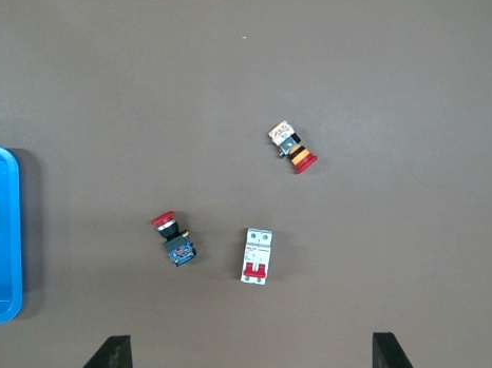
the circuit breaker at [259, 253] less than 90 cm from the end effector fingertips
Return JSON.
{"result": true}
